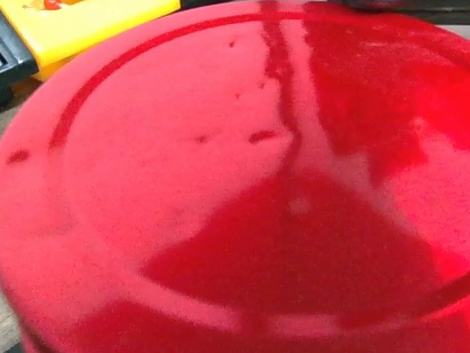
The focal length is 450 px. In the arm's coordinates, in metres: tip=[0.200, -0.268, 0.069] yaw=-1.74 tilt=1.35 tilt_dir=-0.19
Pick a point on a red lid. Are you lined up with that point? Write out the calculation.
Red lid: pixel (277, 206)
Spot straight below the gripper: (286, 306)
Offset right in the image: about -0.003 m
Offset up in the image: about -0.022 m (measured parallel to the ground, though from here the point appears above the landing spot)
Image right, in the arm's axes = (cos(yaw), sin(yaw)) = (cos(-1.74), sin(-1.74)) = (-0.168, -0.986)
Image up, in the arm's axes = (-sin(yaw), cos(yaw)) = (0.986, -0.168)
Move = offset right * image right + offset up * image up = -0.003 * (-0.168, -0.986) + (-0.022) * (0.986, -0.168) = (-0.021, 0.007) m
Target = tip + move = (0.200, -0.268) + (-0.021, 0.007) = (0.179, -0.261) m
Distance to move = sqrt((-0.021)^2 + 0.007^2) = 0.022 m
Lined up (within 0.02 m)? 0.022 >= 0.02, so no
